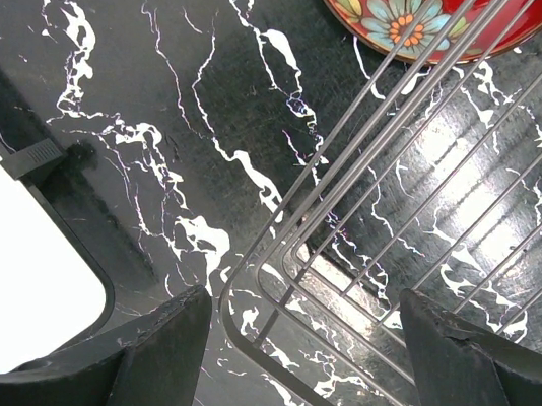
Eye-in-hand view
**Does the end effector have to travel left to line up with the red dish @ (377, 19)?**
No

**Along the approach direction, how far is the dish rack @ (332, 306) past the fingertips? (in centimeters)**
6.3 cm

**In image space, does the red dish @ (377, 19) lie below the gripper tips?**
No

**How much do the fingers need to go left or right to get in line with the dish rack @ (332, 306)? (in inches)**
Right: 0.6 in

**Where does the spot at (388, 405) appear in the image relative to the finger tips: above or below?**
Below

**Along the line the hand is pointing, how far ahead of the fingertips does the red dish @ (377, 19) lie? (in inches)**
5.9 in

